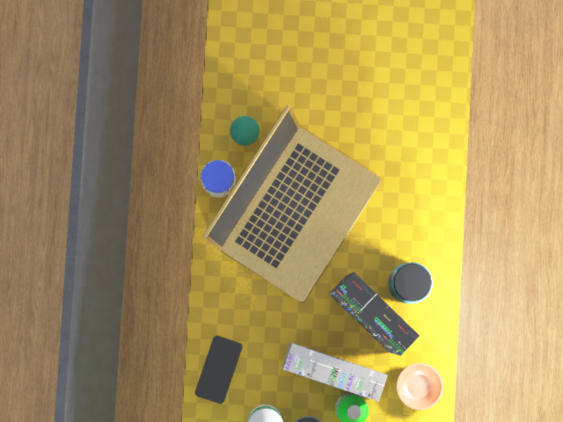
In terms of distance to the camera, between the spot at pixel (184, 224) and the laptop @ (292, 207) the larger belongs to the spot at pixel (184, 224).
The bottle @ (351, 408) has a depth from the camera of 3.22 m.
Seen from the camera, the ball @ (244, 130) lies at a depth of 3.34 m.
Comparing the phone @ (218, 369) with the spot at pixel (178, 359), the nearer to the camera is the phone @ (218, 369).
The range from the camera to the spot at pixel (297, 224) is 3.38 m.
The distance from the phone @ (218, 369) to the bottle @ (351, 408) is 0.33 m.
